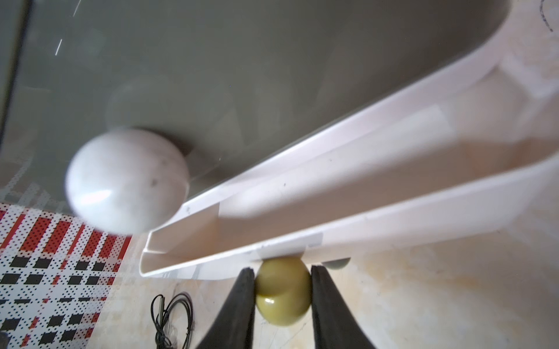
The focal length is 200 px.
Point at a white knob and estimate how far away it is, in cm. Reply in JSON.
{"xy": [127, 173], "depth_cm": 4.8}
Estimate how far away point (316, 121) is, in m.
0.057
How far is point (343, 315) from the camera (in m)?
0.067
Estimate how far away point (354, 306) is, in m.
0.165
